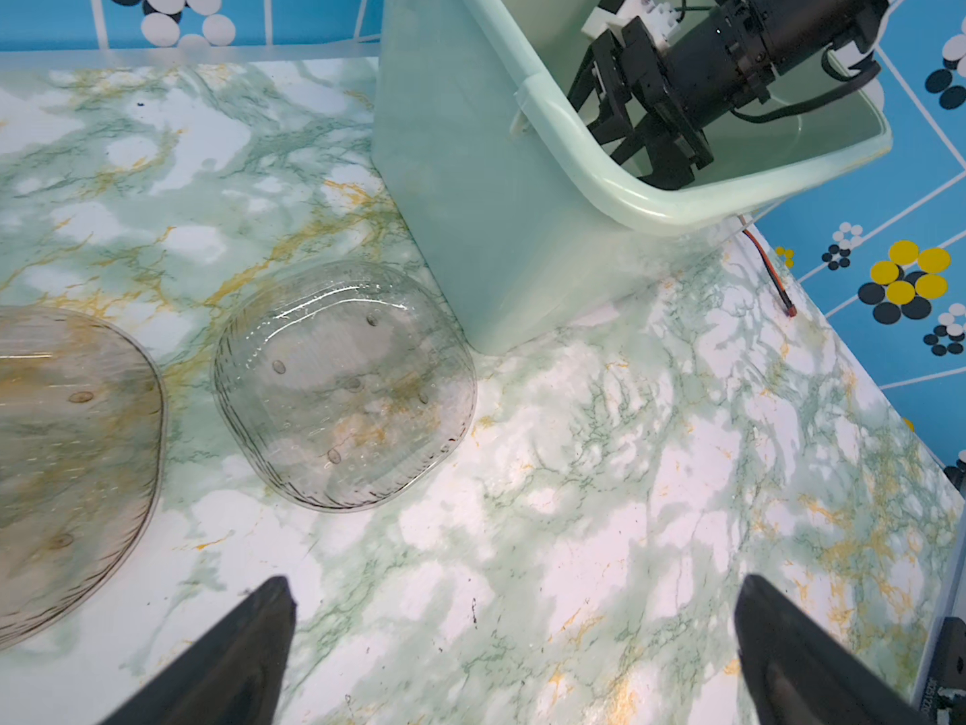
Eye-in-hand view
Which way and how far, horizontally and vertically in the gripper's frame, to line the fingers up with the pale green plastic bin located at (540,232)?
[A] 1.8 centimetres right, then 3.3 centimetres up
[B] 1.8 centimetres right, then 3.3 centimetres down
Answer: A
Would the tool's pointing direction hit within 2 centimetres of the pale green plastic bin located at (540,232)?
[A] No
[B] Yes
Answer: A
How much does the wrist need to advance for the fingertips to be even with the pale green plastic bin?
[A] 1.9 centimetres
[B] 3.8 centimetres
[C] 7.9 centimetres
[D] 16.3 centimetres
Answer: D
